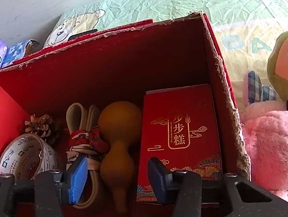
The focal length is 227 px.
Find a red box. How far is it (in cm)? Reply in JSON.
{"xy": [225, 78], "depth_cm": 13.9}
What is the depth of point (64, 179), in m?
0.094
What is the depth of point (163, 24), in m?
0.208
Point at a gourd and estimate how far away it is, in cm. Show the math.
Location: (118, 139)
Opposite edges: (117, 212), (120, 101)
Span in the image = √((120 − 117)² + (212 − 101)²) = 111 px
Actual span ≈ 12.5 cm
Distance = focal length × actual span / span in the image = 227 × 12.5 / 111 = 25.6 cm
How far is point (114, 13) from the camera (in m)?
0.518
